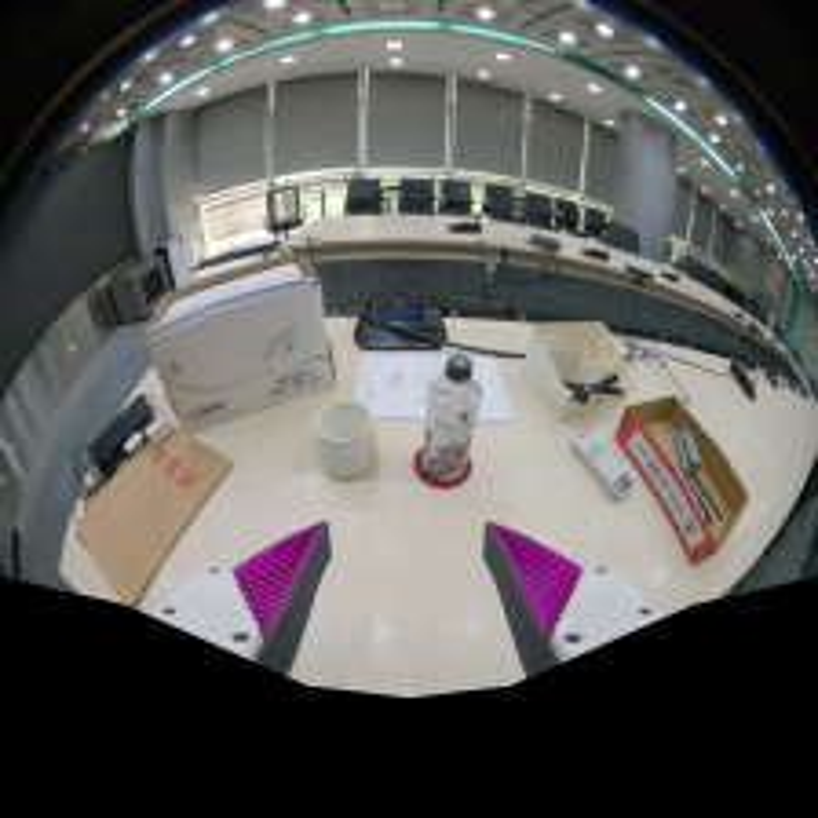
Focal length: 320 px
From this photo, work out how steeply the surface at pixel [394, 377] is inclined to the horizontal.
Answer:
about 0 deg
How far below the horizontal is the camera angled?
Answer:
about 43 deg
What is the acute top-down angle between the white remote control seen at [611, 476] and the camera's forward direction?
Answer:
about 27 deg
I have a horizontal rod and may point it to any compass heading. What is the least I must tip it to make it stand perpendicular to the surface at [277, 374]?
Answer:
about 3 deg
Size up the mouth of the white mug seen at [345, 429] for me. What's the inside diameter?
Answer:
about 7.6 cm
